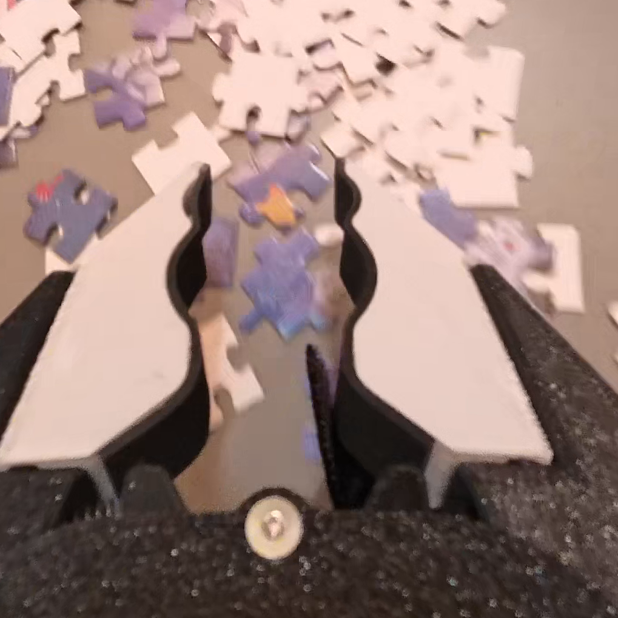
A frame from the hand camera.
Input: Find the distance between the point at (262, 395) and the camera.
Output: It's roughly 17.8 cm from the lens.
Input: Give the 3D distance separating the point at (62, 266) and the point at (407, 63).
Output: ~15.5 cm
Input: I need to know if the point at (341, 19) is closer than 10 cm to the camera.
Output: No.
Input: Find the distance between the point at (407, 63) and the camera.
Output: Maybe 17.6 cm.
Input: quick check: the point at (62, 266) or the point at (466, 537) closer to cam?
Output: The closer one is the point at (466, 537).
